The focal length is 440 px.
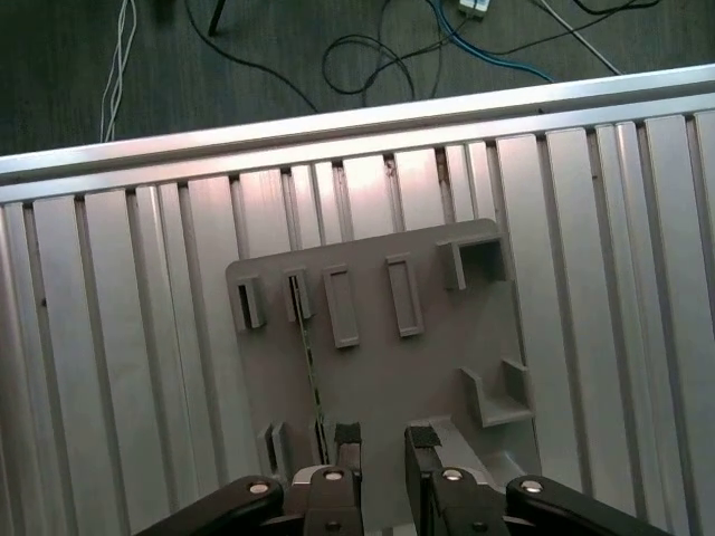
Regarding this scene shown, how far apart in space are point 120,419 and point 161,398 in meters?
0.035

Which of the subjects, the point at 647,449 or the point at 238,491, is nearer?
the point at 238,491

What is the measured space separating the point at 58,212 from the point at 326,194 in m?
0.207

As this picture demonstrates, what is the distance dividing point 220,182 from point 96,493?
0.839 ft

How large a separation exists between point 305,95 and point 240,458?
103.8 centimetres

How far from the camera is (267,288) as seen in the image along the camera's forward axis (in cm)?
32.8

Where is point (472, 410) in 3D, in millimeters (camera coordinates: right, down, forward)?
(84, 98, 319)

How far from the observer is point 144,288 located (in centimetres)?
33.9

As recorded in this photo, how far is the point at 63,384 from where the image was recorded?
33.4cm

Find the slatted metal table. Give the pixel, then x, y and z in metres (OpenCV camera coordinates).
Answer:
(111,392), at (-0.187, 0.090, 0.335)

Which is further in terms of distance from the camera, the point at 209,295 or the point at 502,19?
the point at 502,19

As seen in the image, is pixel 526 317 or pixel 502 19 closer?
pixel 526 317

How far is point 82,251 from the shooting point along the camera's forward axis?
1.109ft

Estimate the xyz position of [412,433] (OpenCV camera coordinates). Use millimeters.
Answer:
(19, 53, 147)

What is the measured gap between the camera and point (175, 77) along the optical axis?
116.7 cm

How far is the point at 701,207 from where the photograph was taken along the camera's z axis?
34.4cm

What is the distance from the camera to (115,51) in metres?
1.169

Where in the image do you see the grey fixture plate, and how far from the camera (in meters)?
[447,369], 0.331 meters

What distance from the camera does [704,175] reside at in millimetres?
343
